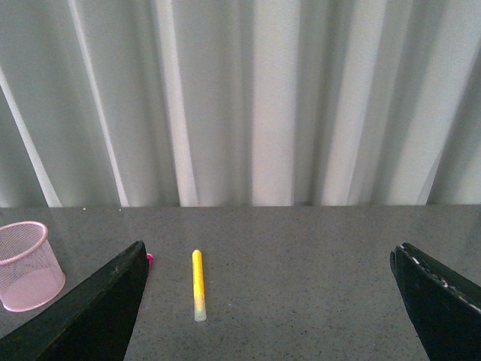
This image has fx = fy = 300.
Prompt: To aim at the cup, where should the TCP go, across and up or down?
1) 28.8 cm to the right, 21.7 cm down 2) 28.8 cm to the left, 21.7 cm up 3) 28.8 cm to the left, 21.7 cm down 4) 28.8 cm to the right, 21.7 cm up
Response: 3)

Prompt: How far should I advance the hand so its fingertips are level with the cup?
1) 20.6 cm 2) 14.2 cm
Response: 1)

